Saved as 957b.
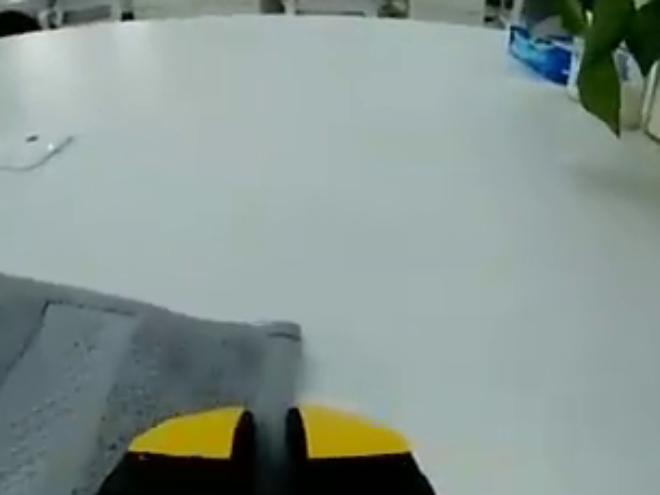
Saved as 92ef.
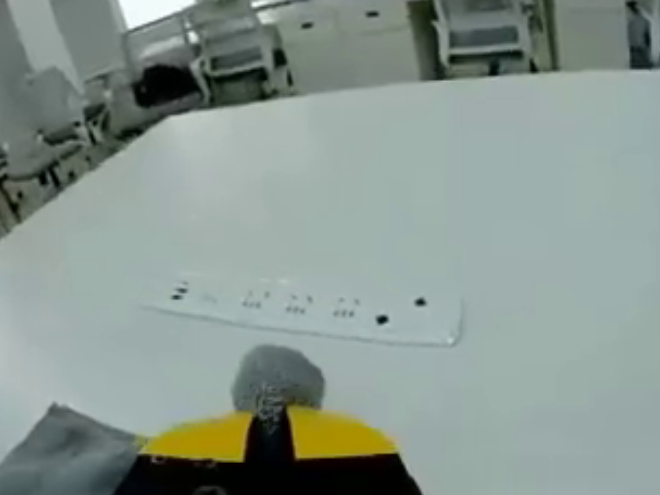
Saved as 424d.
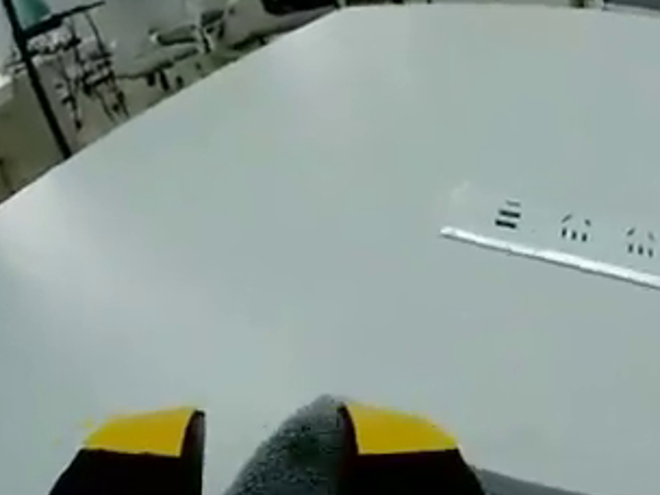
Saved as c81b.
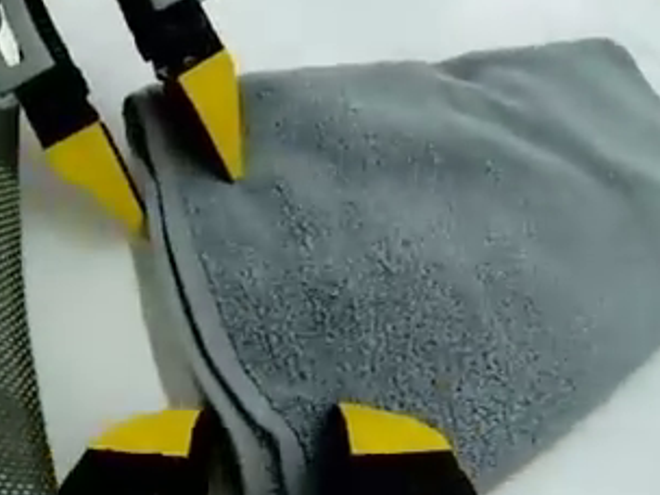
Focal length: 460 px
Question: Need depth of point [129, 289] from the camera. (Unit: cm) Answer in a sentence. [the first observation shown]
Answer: Point [129, 289] sits 17.3 cm from the camera.

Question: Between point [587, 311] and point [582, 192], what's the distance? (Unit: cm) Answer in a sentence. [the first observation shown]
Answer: A string stretched from point [587, 311] to point [582, 192] would measure 11.2 cm.

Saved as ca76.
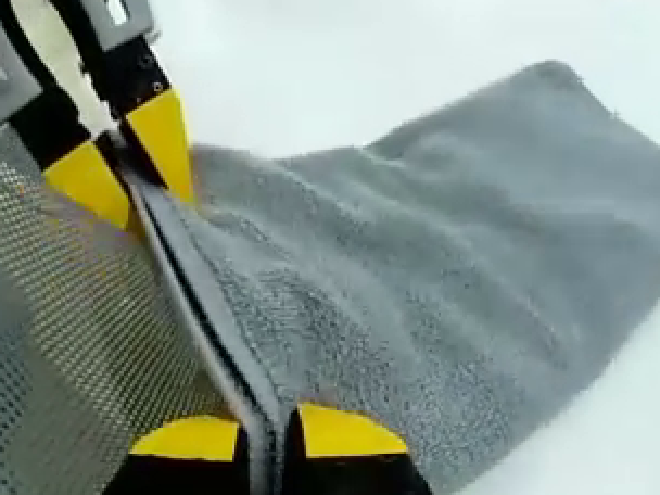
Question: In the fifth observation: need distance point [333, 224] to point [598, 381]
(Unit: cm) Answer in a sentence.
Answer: The 3D distance between point [333, 224] and point [598, 381] comes to 16.2 cm.

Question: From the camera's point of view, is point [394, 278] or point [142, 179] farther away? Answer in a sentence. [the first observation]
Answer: Comparing point [394, 278] and point [142, 179], the more distant object is point [142, 179].

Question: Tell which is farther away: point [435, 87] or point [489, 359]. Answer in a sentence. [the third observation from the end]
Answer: In terms of distance to the camera, between point [435, 87] and point [489, 359] the larger belongs to point [435, 87].

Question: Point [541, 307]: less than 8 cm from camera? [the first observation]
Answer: No.

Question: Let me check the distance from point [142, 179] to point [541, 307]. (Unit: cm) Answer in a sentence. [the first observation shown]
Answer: The actual distance between point [142, 179] and point [541, 307] is close to 21.6 cm.

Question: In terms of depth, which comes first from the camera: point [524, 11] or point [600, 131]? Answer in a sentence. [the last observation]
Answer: Of point [524, 11] and point [600, 131], nearest the camera position is point [600, 131].

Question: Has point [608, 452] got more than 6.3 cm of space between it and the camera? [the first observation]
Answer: Yes.

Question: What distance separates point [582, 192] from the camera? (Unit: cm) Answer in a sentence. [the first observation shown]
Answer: The distance from the camera to point [582, 192] is 25.5 cm.

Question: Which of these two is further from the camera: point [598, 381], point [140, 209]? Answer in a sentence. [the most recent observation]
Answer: Of the two, point [598, 381] and point [140, 209], the farther is point [598, 381].

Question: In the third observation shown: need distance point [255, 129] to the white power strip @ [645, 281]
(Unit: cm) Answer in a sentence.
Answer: The direct distance between point [255, 129] and the white power strip @ [645, 281] works out to 36.7 cm.

